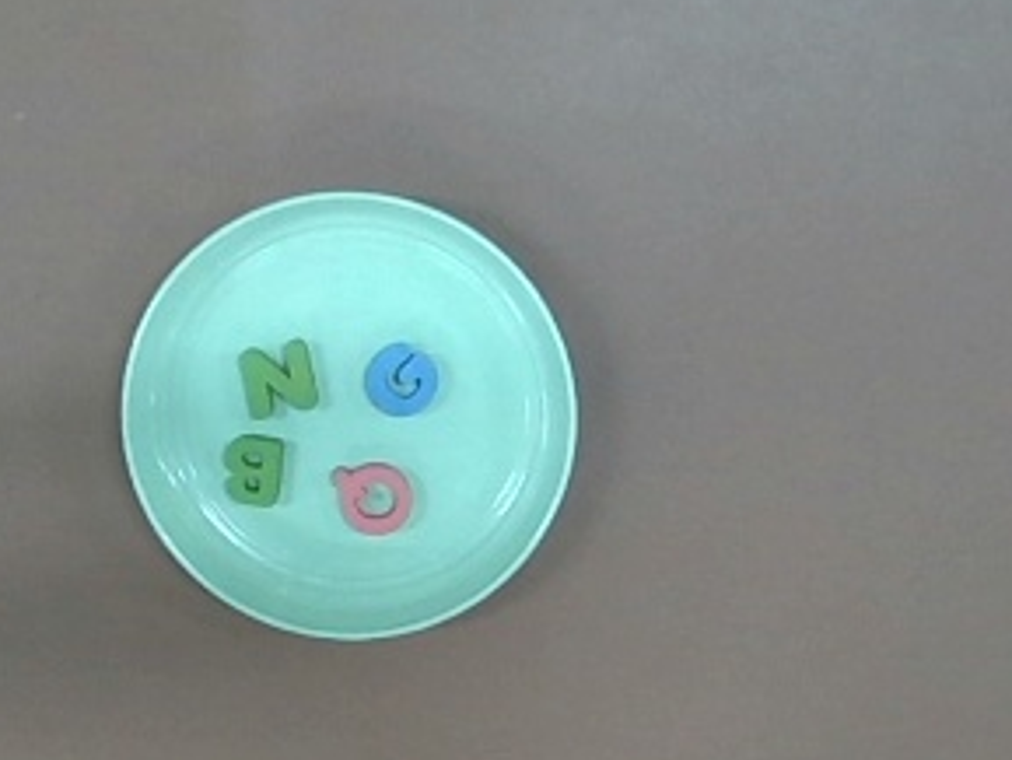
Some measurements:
The estimated width of the light green plate at pixel (x=351, y=411) is 19.8 cm.
As far as I can tell, the light green plate at pixel (x=351, y=411) is 61.1 cm from the camera.
